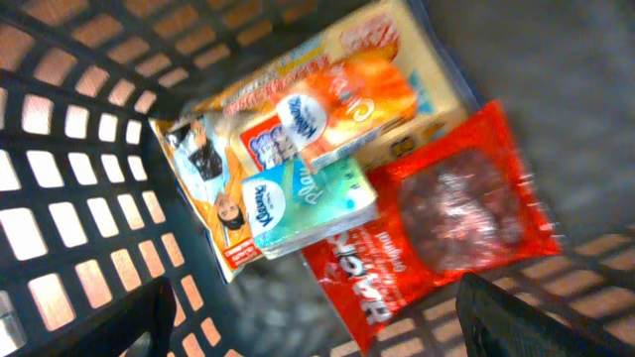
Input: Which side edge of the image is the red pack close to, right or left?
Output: right
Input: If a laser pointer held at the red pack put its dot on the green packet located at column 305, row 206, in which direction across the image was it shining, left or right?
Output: left
